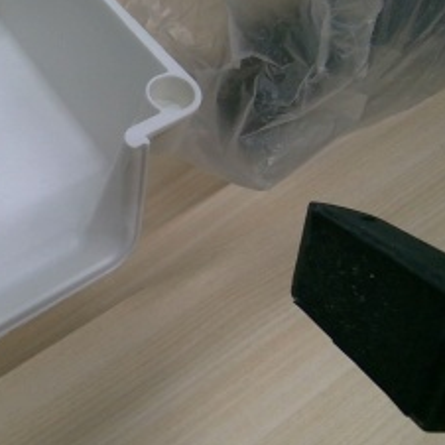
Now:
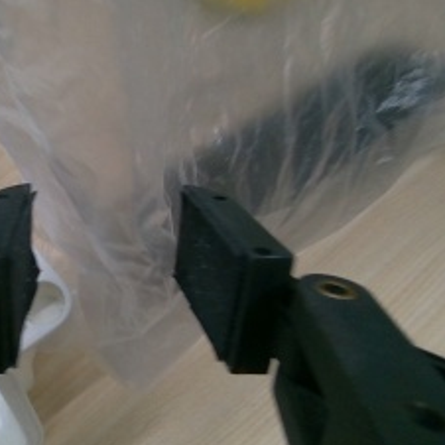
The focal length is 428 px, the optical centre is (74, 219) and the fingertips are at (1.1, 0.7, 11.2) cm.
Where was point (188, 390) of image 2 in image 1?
[253, 231]
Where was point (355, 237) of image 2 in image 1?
[415, 120]
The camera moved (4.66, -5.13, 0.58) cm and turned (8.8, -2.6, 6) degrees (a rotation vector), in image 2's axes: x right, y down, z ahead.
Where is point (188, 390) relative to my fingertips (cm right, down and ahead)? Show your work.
Match in image 1: (253, 231)
Lens distortion: small
Without the rotation = (253, 231) rotated by (-8.8, 2.6, -6) degrees = (283, 278)
Parallax in y = 278 - 390 = -112 px
Pixels from centre = 278 - 219 = 59 px
Depth = (focal length * move down - pixels from centre * move ahead) / parallax = (428 * (-5.13) - 59 * 0.58) / (-112) = (-2195.64 - 34.22) / (-112) = -2229.86 / (-112) = 19.9 cm
Right of the camera = (x - centre x) * depth / focal length = (188 - 74) * 19.9 / 428 = 5.3 cm
Down from the camera = (y - centre y) * depth / focal length = (390 - 219) * 19.9 / 428 = 8.0 cm
From the fingertips = (right, down, depth) - fingertips = (5.3, 8.0, 19.9) - (1.1, 0.7, 11.2) = (4.2, 7.3, 8.7) cm
Would the fingertips close on that exact spot? no
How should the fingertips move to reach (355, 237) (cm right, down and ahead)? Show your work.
Match in image 1: (415, 120)
Lens distortion: small
Without the rotation = (415, 120) rotated by (-8.8, 2.6, -6) degrees = (428, 149)
Parallax in y = 149 - 237 = -88 px
Pixels from centre = 149 - 219 = -70 px
Depth = (focal length * move down - pixels from centre * move ahead) / parallax = (428 * (-5.13) - (-70) * 0.58) / (-88) = (-2195.64 - (-40.6)) / (-88) = -2155.04 / (-88) = 24.5 cm
Right of the camera = (x - centre x) * depth / focal length = (355 - 74) * 24.5 / 428 = 16.1 cm
Down from the camera = (y - centre y) * depth / focal length = (237 - 219) * 24.5 / 428 = 1.0 cm
From the fingertips = (right, down, depth) - fingertips = (16.1, 1.0, 24.5) - (1.1, 0.7, 11.2) = (15.0, 0.3, 13.3) cm
Would the fingertips close on that exact spot? no
